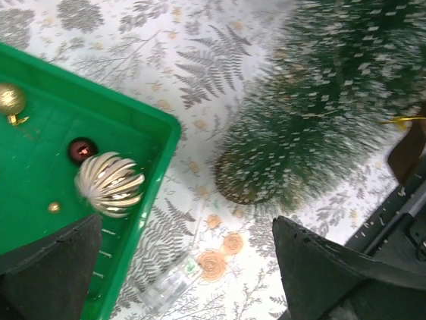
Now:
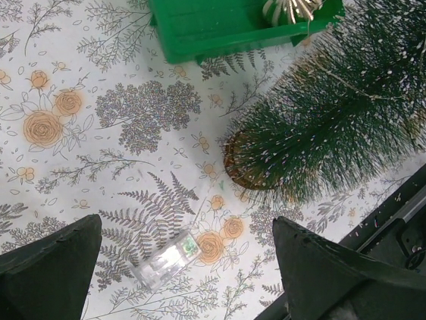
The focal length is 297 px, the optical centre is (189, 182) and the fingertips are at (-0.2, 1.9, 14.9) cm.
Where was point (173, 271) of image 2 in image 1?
[178, 292]
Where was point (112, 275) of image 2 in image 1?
[121, 303]
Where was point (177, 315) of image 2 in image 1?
out of view
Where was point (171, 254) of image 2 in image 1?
[174, 276]
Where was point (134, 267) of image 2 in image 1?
[141, 292]
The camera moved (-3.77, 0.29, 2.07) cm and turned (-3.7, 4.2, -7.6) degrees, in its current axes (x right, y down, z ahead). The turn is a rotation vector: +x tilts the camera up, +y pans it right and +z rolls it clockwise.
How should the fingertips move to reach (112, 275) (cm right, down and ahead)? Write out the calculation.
Same point in image 1: (121, 303)
Lens distortion: small
Without the rotation = (121, 303) rotated by (3.7, -4.2, 7.6) degrees = (85, 272)
Shift in x = 85 - 112 = -27 px
Pixels from centre = 85 - 189 = -104 px
Depth = (focal length × move right - pixels from centre × move ahead) / shift = (297 × (-3.77) - (-104) × 2.07) / (-27) = (-1119.69 - (-215.28)) / (-27) = -904.41 / (-27) = 33.5 cm
Right of the camera = (x - centre x) × depth / focal length = (112 - 189) × 33.5 / 297 = -8.7 cm
Down from the camera = (y - centre y) × depth / focal length = (275 - 182) × 33.5 / 297 = 10.5 cm
From the fingertips = (right, down, depth) - fingertips = (-8.7, 10.5, 33.5) - (-0.2, 1.9, 14.9) = (-8.5, 8.6, 18.6) cm
If I closed now, would that point be between the fingertips? no
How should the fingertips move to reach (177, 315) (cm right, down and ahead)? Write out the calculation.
Same point in image 1: out of view, so can't triangulate
Depth by eye ≈ 35.2 cm
Right of the camera = (x - centre x) × depth / focal length = (177 - 189) × 35.2 / 297 = -1.4 cm
Down from the camera = (y - centre y) × depth / focal length = (315 - 182) × 35.2 / 297 = 15.8 cm
From the fingertips = (right, down, depth) - fingertips = (-1.4, 15.8, 35.2) - (-0.2, 1.9, 14.9) = (-1.2, 13.9, 20.3) cm
If I closed now, would that point be between the fingertips? no
